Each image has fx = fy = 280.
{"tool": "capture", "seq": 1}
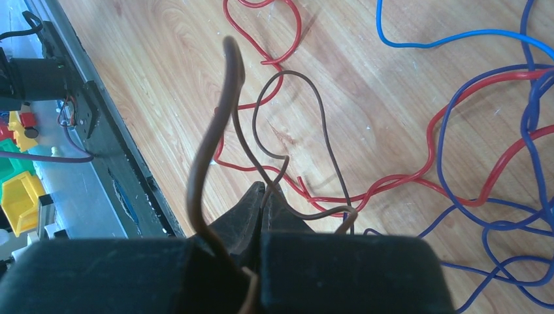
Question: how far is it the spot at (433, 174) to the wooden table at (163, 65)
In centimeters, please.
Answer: 25.9 centimetres

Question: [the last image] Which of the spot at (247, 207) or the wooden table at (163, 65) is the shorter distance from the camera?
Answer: the spot at (247, 207)

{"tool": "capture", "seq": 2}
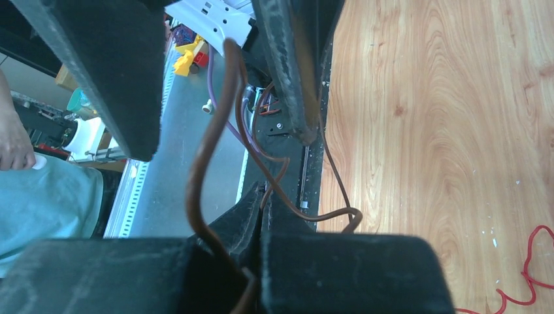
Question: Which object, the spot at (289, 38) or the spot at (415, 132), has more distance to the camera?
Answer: the spot at (415, 132)

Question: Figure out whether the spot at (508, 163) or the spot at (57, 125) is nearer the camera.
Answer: the spot at (508, 163)

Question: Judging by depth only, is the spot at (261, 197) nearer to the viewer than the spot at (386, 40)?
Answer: yes

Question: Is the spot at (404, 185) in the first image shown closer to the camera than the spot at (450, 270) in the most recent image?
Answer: yes

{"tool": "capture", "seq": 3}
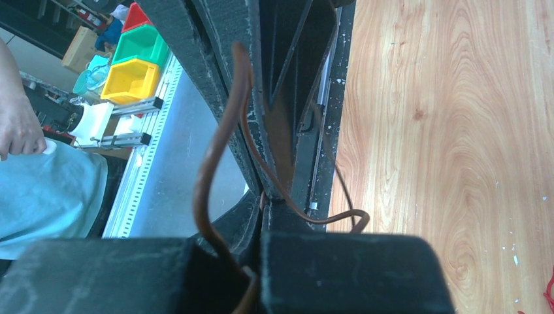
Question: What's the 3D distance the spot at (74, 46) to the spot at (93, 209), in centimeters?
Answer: 317.8 centimetres

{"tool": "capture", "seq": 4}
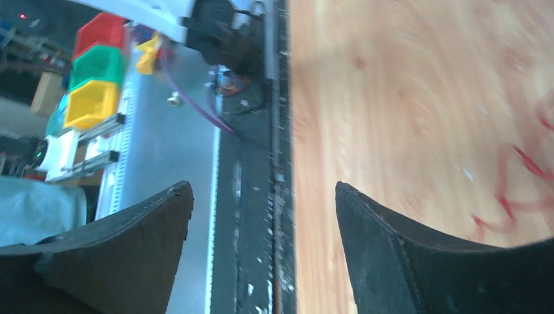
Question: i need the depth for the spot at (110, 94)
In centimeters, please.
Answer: 84.8 centimetres

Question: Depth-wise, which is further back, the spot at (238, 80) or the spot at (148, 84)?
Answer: the spot at (148, 84)

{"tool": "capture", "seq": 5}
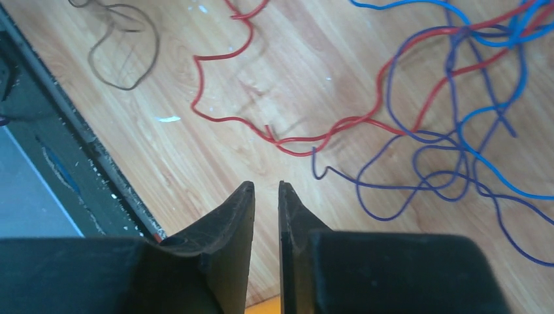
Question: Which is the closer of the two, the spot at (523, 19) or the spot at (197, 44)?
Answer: the spot at (523, 19)

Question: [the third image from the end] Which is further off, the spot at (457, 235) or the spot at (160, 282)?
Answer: the spot at (457, 235)

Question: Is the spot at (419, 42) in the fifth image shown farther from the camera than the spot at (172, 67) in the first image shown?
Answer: no

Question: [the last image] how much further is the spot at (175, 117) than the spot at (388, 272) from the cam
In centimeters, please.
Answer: 23.6 centimetres

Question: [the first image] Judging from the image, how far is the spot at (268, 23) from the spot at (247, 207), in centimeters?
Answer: 13.9 centimetres

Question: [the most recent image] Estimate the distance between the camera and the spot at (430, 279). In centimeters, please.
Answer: 3.0 centimetres

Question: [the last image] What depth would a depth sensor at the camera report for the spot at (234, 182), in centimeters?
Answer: 25.9 centimetres

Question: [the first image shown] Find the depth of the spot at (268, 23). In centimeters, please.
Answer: 19.1 centimetres

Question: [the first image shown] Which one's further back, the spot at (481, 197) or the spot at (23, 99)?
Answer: the spot at (23, 99)

